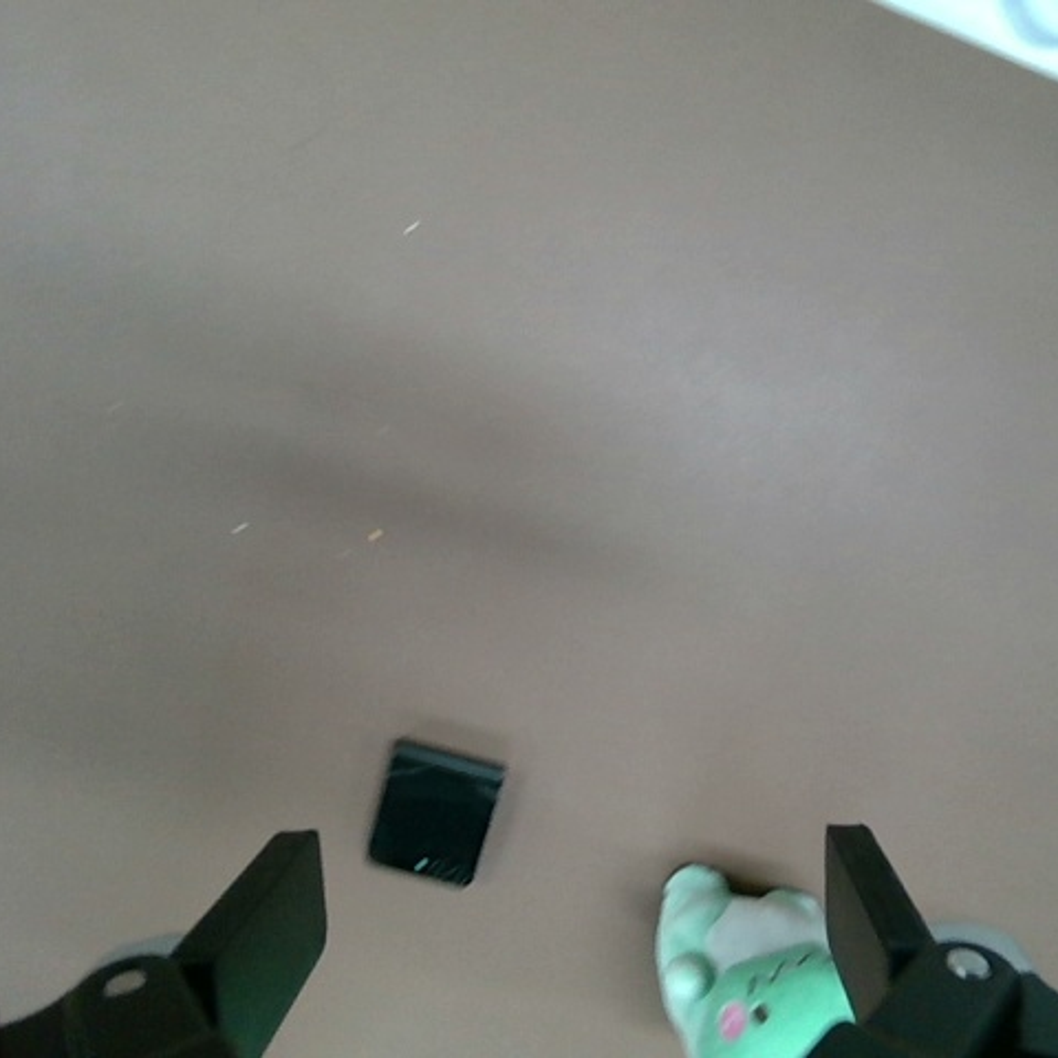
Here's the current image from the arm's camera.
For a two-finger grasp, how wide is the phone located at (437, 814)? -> 7.0 cm
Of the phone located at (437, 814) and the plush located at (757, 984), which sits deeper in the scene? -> the phone
